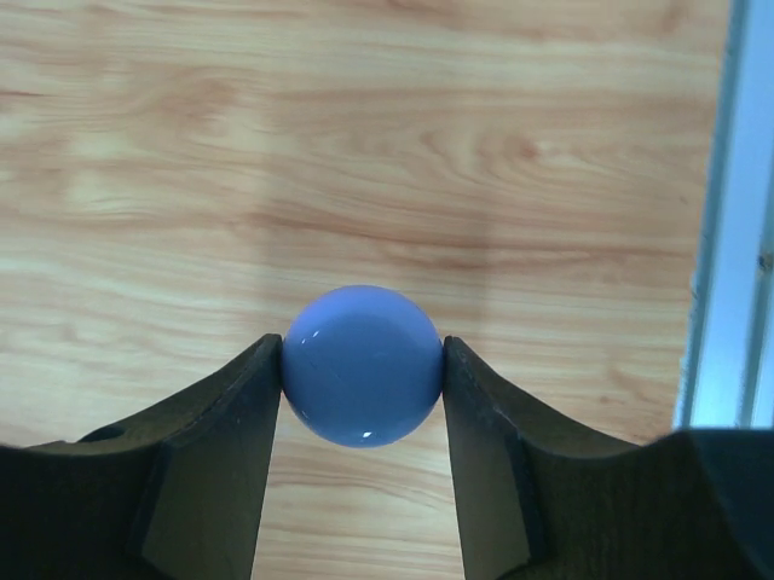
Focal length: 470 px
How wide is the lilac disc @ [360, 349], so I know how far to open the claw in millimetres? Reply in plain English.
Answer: I'd put it at 46 millimetres.
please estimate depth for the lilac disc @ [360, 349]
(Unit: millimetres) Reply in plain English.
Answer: It's roughly 130 millimetres from the lens.
